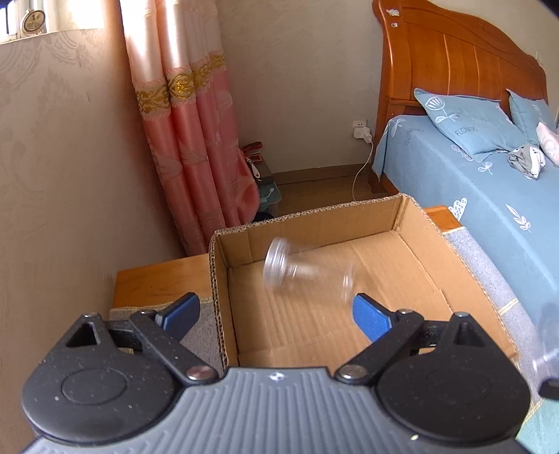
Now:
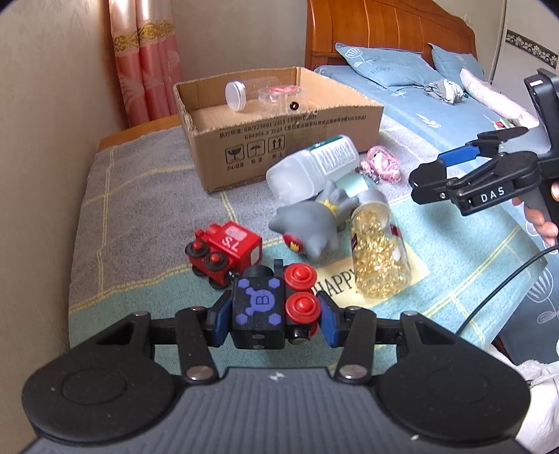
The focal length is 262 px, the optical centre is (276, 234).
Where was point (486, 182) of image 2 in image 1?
out of view
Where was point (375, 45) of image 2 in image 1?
[454, 92]
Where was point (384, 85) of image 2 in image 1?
[469, 152]
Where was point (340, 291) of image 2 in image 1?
out of view
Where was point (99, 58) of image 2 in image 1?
[113, 127]
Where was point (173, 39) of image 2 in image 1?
[224, 76]
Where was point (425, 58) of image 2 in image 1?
[503, 108]
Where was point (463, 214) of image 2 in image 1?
out of view
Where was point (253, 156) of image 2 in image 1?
out of view
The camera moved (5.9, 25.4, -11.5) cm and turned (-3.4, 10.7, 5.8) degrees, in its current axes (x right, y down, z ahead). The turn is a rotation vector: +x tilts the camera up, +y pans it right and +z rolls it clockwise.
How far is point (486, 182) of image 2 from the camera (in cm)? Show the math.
Same point in image 1: out of view, so can't triangulate
Depth ~ 14.4 cm
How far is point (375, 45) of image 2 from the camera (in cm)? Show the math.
Same point in image 1: (454, 92)
Lens distortion: too large to triangulate
Depth ~ 115.5 cm
